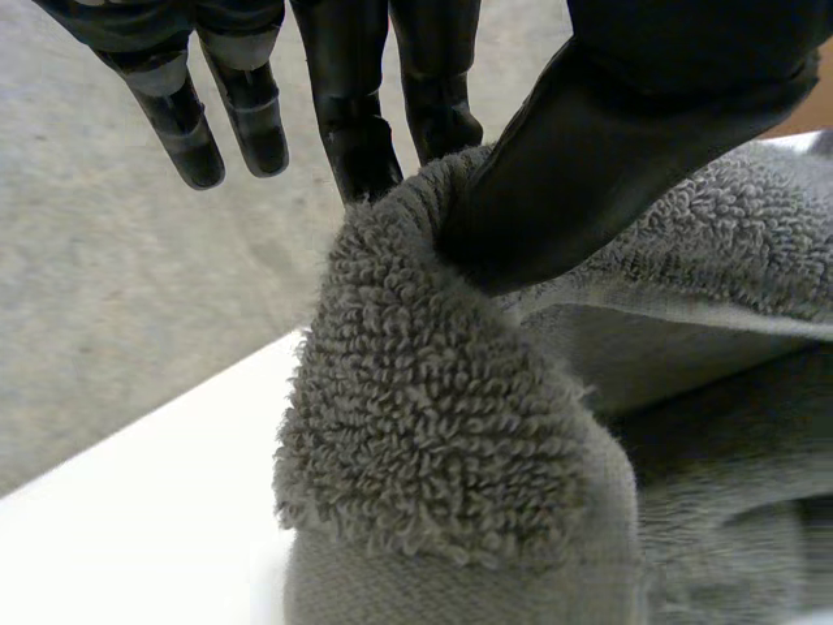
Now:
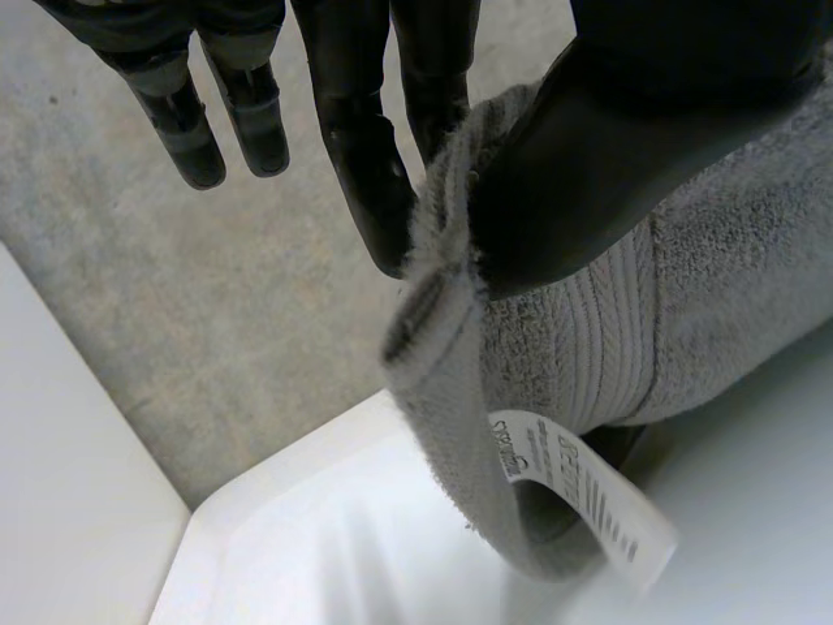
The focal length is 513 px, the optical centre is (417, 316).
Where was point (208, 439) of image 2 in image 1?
out of view
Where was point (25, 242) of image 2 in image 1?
out of view
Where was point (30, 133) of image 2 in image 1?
out of view
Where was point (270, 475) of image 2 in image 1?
out of view
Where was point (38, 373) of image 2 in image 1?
out of view
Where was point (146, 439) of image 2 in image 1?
out of view
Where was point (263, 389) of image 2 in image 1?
out of view
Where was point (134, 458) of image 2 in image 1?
out of view
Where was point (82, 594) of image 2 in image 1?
out of view
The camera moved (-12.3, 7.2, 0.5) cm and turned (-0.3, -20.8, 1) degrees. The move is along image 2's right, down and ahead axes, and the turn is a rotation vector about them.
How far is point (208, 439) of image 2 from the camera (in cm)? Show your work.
Same point in image 1: out of view, so can't triangulate
Depth by eye: about 62.6 cm
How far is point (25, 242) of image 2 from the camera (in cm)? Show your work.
Same point in image 1: out of view, so can't triangulate
Depth by eye: about 55.7 cm
